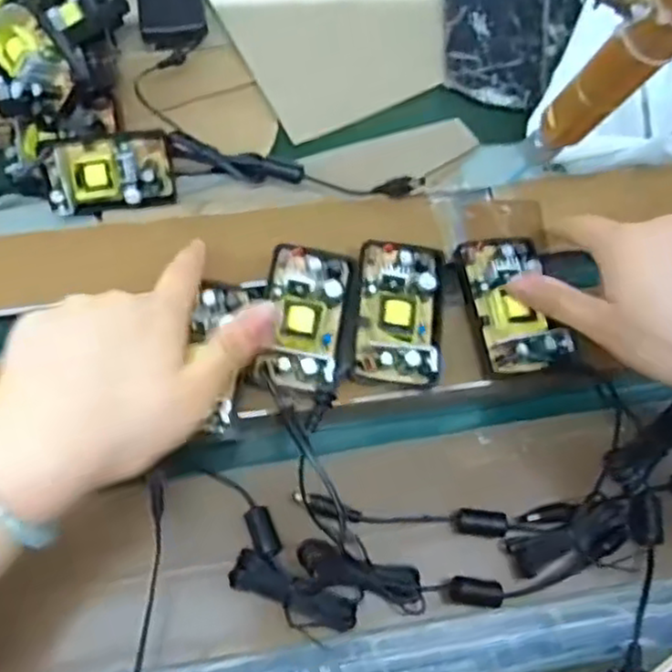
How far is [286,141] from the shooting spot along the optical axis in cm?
50.5

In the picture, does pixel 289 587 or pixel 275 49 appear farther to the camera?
pixel 275 49

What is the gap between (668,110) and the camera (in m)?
0.51

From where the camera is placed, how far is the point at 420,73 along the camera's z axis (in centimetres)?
52.3

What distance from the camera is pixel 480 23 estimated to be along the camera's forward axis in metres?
0.54

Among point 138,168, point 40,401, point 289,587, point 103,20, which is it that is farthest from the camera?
point 103,20

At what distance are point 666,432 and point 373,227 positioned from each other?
0.711 feet

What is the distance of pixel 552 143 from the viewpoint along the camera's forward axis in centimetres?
38.2

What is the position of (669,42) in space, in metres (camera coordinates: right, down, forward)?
(0.134, -0.119, 0.287)

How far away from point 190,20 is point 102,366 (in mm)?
320

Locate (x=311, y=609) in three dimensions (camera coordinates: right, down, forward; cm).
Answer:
(-1.4, 14.7, 38.3)

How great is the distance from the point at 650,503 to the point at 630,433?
45 millimetres

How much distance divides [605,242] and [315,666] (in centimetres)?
25.9

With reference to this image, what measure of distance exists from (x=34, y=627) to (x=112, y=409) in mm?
280

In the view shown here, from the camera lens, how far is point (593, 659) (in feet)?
1.27

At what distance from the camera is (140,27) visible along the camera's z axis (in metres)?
0.50

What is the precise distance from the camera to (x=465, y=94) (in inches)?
20.62

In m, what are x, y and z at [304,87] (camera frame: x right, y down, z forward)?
(-0.024, -0.182, 0.511)

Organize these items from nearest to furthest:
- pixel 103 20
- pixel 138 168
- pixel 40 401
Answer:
pixel 40 401, pixel 138 168, pixel 103 20

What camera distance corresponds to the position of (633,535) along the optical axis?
0.42 metres

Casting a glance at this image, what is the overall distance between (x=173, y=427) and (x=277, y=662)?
0.527ft

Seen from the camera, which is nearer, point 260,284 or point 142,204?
point 260,284

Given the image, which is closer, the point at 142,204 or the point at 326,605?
the point at 326,605
